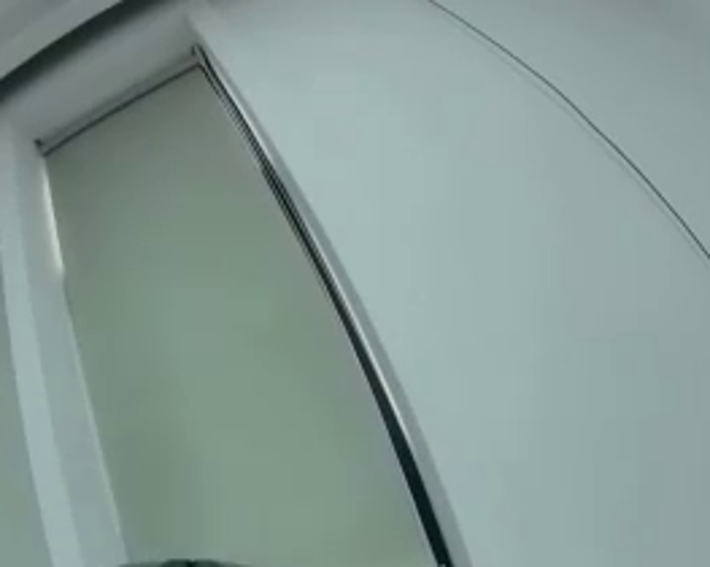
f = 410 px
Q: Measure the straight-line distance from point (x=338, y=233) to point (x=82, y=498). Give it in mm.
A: 799 millimeters
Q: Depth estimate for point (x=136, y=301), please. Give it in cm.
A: 98.8 centimeters
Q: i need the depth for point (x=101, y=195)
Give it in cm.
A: 113.4 centimeters
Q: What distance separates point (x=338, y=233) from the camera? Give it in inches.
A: 33.6 inches
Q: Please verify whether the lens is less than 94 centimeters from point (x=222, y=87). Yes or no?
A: No
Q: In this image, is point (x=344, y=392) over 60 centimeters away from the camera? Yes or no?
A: Yes
